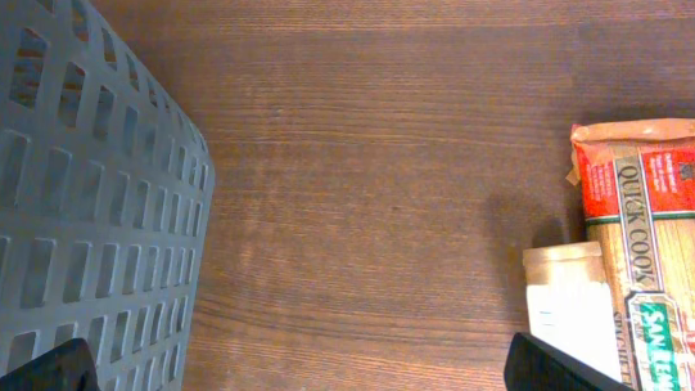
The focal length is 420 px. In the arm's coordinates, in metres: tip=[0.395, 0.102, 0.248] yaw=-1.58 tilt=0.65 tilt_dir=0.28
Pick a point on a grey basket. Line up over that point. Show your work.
Grey basket: pixel (44, 211)
Spot straight below the gripper: (368, 302)
Gap right in the image ≈ -0.112 m
Gap up in the image ≈ 0.044 m
Image right, in the arm's axes = (cos(yaw), sin(yaw)) = (cos(-1.58), sin(-1.58)) = (-0.009, -1.000)
Image up, in the arm's axes = (-sin(yaw), cos(yaw)) = (1.000, -0.009)
Move = gap right · image right + gap up · image up = -0.112 · (-0.009, -1.000) + 0.044 · (1.000, -0.009) = (0.045, 0.112) m
Goal = tip + move = (0.395, 0.102) + (0.045, 0.112) = (0.440, 0.214) m
Length of the move = √(0.045² + 0.112²) = 0.121 m
Already lined up (within 0.02 m)? 0.121 ≥ 0.02, so no
